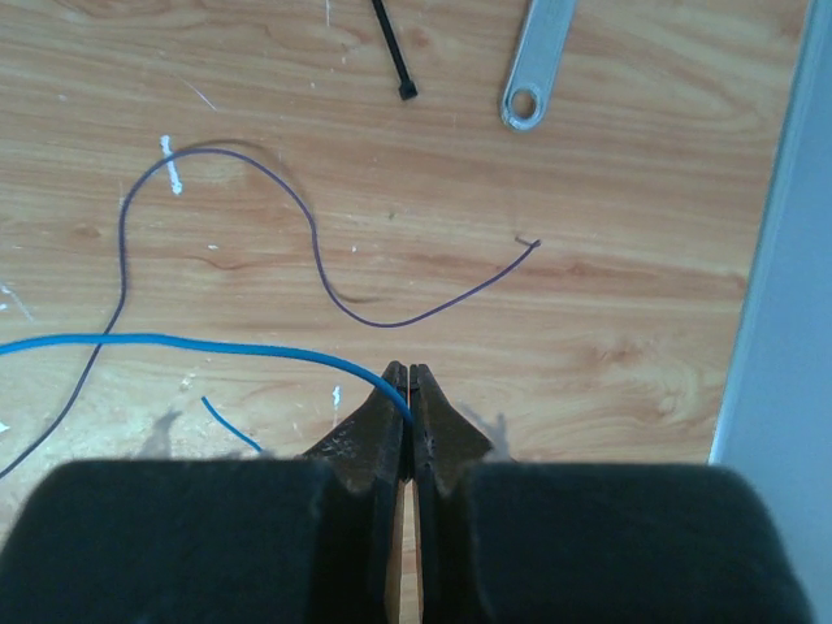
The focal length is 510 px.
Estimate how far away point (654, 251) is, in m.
0.328
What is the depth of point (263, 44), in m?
0.233
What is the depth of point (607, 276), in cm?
32.1
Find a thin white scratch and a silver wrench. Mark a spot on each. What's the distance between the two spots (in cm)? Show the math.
Thin white scratch: pixel (163, 139), depth ≈ 22.8 cm
Silver wrench: pixel (541, 44), depth ≈ 26.8 cm
Offset in the image plane ≈ 19.3 cm
Depth offset = 26.8 − 22.8 = 4.0 cm
Total distance = √(offset in the image plane² + depth offset²) = √(19.3² + 4.0²) = 19.7 cm
